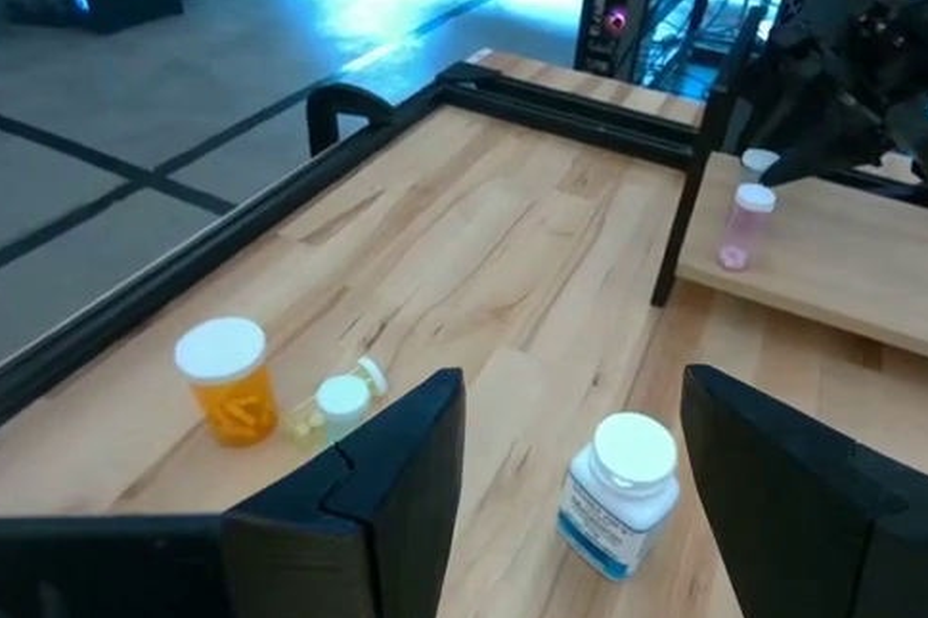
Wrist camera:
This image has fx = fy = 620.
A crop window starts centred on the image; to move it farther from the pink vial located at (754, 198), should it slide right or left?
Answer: Left
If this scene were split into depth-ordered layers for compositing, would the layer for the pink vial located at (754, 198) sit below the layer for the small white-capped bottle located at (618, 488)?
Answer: Yes
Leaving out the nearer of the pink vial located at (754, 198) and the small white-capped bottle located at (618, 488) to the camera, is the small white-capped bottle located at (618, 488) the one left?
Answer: No
